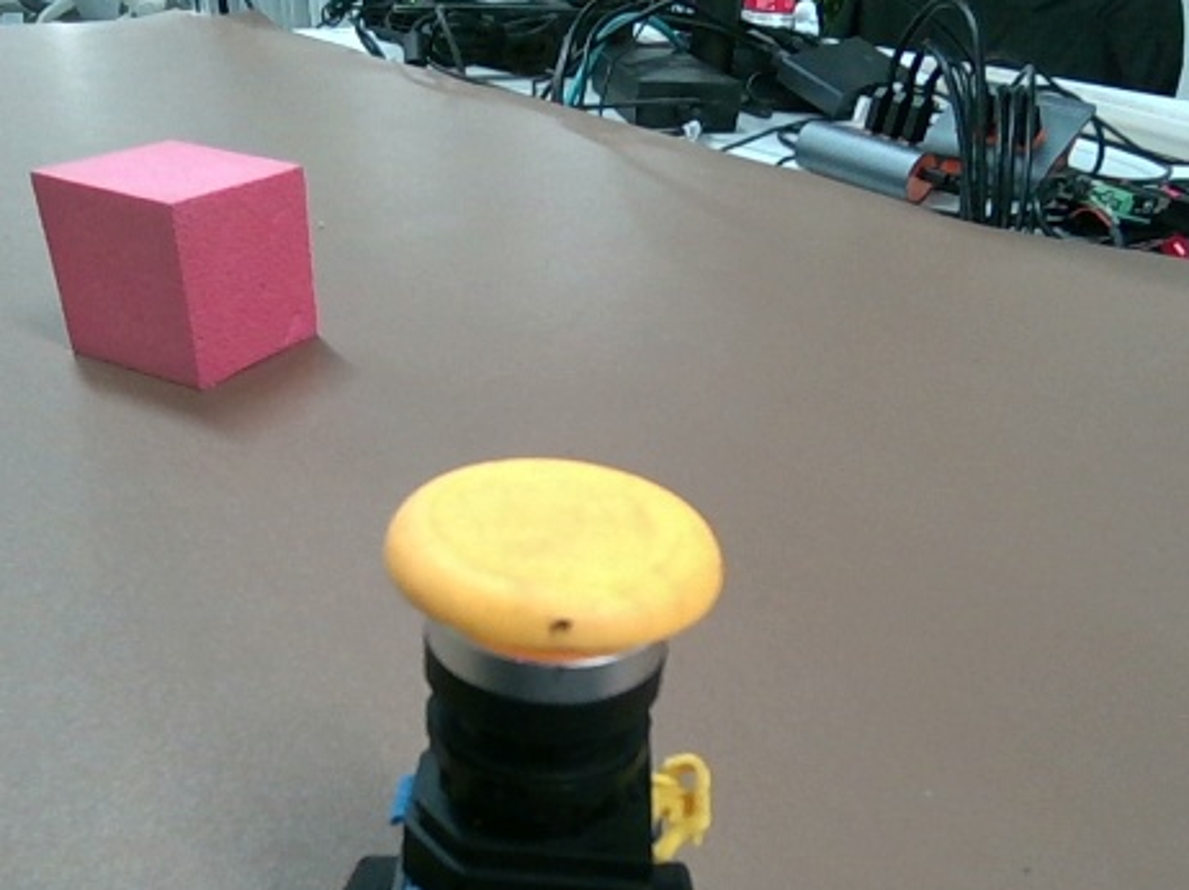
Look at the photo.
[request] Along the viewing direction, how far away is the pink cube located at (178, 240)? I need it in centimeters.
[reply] 29.2 cm
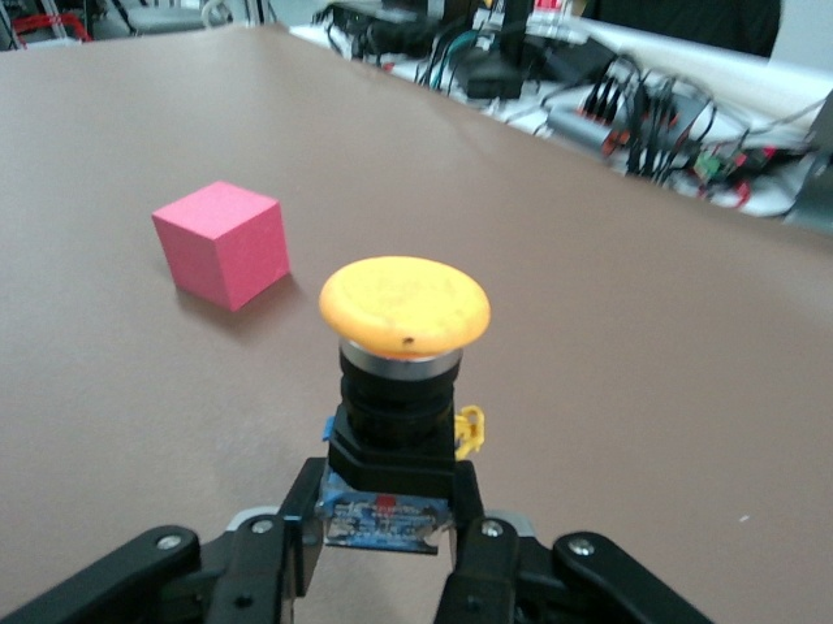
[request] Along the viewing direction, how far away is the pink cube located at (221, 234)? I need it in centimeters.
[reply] 31.0 cm
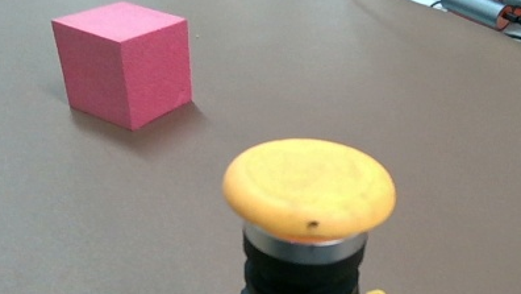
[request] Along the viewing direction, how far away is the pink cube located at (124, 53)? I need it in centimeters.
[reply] 30.0 cm
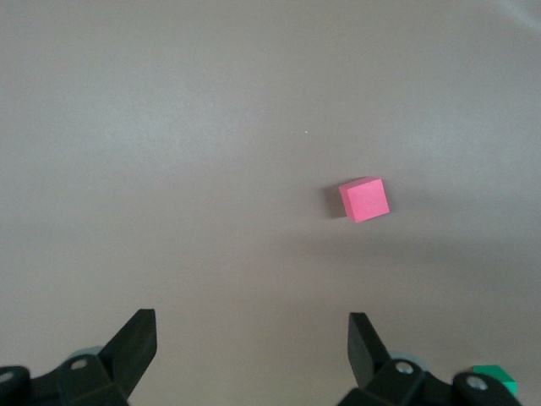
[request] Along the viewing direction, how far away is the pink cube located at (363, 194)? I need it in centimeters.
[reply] 54.1 cm
